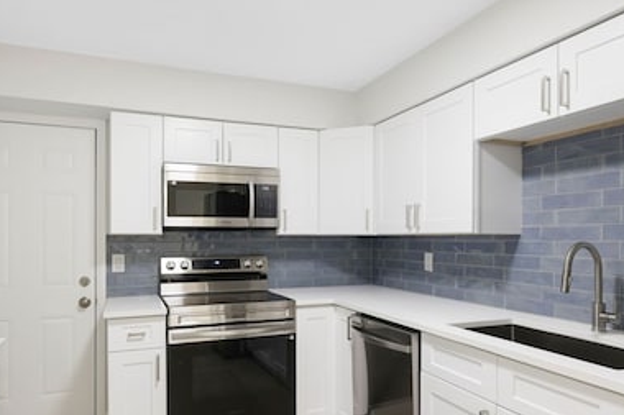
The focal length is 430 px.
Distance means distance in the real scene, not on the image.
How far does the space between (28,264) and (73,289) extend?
0.31 meters

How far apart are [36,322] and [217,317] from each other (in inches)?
50.3

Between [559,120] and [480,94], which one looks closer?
[559,120]

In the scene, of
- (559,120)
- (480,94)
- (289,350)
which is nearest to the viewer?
(559,120)

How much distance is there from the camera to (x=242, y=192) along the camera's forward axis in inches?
115

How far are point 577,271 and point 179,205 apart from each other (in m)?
2.23

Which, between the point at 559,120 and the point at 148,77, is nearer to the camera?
the point at 559,120

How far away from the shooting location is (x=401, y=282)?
3.32 metres

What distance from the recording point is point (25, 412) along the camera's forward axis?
266cm

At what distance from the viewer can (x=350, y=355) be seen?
8.86ft

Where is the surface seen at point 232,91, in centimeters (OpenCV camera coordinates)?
(-55, -78, 300)

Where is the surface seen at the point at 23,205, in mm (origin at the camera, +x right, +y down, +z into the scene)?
(-1898, -2, 2766)

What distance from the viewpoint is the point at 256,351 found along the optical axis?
2.59m

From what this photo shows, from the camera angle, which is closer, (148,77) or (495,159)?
(495,159)

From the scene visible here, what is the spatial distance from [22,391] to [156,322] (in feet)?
3.79

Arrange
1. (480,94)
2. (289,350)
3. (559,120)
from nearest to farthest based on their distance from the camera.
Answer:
1. (559,120)
2. (480,94)
3. (289,350)

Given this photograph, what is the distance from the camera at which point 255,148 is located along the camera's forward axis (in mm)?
3066

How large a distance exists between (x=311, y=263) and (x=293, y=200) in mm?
616

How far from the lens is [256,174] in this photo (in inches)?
118

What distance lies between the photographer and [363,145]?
3.22 m

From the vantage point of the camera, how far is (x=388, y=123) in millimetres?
3034

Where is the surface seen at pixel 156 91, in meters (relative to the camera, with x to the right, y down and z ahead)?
(-1.00, -0.73, 2.79)

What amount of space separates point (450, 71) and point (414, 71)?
346mm
